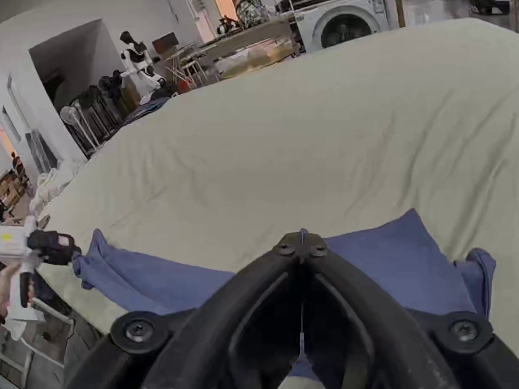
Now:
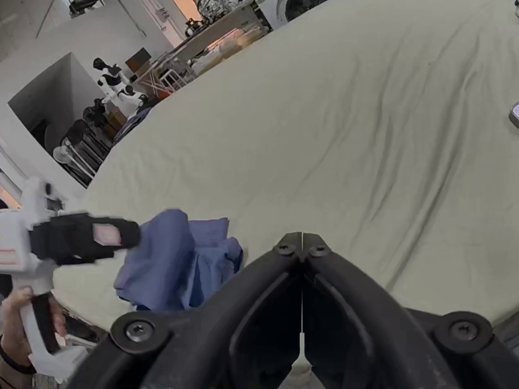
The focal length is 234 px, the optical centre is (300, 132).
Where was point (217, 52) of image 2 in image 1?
[245, 56]
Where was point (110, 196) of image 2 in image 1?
[112, 178]
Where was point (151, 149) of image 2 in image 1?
[162, 144]
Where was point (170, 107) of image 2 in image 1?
[187, 104]
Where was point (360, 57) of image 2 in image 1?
[396, 112]
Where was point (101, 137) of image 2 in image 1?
[111, 108]
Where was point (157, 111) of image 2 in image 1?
[174, 103]
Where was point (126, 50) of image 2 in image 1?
[156, 30]
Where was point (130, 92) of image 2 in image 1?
[150, 72]
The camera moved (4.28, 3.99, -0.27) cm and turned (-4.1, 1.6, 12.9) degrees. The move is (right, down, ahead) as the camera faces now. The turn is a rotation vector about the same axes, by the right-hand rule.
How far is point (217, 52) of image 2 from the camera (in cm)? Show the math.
Same point in image 1: (245, 56)
Lens distortion: too large to triangulate
Estimated depth ≈ 208.3 cm
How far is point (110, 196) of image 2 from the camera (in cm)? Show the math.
Same point in image 1: (112, 178)
Lens distortion: too large to triangulate
Estimated depth ≈ 62.3 cm
